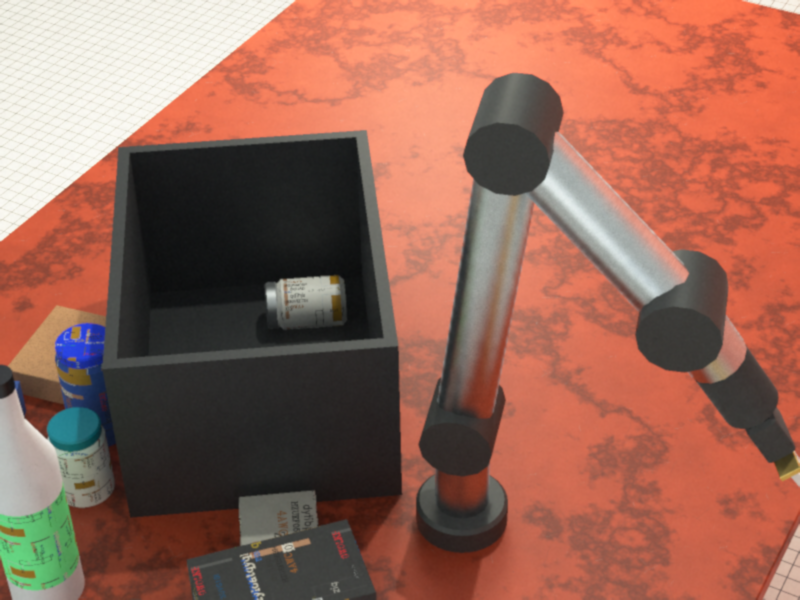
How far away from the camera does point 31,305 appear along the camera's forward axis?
6.596 feet

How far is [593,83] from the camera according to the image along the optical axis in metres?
2.395

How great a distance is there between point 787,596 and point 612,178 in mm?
923

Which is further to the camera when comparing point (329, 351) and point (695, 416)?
point (695, 416)

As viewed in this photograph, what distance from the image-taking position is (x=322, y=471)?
1.709 m

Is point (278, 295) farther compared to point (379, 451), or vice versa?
point (278, 295)

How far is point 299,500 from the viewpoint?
5.585 feet

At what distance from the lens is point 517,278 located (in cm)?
147.2

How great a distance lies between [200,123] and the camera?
2329mm

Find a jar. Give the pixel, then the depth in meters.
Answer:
(82, 456), 1.684 meters

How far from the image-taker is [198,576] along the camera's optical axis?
1.578 metres

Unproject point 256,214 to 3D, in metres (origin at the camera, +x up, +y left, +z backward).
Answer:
(0.106, 0.179, -1.959)

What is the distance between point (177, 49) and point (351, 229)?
2.300 metres

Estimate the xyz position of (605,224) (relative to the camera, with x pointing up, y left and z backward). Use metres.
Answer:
(0.066, -0.178, -1.366)

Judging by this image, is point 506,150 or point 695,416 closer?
point 506,150

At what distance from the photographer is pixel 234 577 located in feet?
5.170

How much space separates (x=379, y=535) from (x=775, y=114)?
3.272 ft

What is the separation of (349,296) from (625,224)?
692mm
